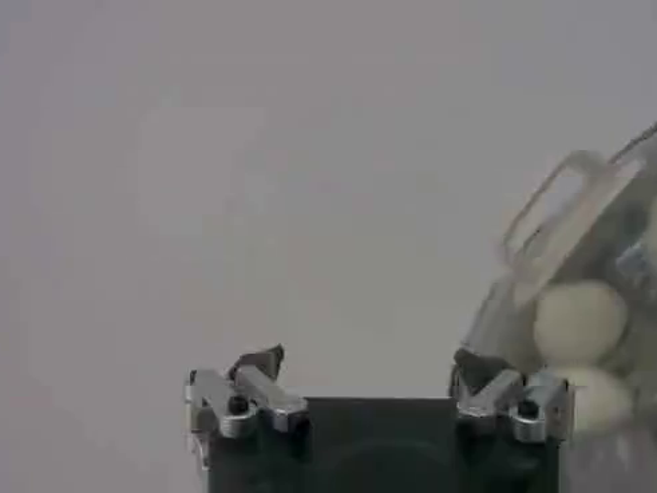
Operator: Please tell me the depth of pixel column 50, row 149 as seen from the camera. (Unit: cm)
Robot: ~55.7 cm.
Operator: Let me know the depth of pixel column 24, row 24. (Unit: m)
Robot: ~0.555 m.
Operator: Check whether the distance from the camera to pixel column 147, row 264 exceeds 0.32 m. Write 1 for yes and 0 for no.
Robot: 1
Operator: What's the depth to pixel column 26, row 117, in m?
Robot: ~0.558 m.
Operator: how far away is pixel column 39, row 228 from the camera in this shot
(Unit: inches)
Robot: ~22.1 in.
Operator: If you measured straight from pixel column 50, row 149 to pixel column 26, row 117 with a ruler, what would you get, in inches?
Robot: ~1.9 in.
